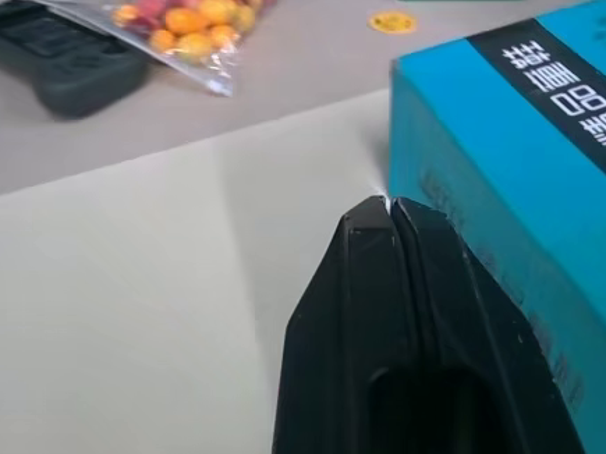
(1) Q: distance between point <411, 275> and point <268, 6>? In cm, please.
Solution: Close to 53.5 cm.
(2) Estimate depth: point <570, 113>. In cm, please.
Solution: 22.3 cm or so.
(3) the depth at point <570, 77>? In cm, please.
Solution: I'd estimate 24.0 cm.
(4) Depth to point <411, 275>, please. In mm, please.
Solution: Its depth is about 70 mm.
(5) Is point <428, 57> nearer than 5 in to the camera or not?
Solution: no
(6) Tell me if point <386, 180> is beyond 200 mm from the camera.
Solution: yes
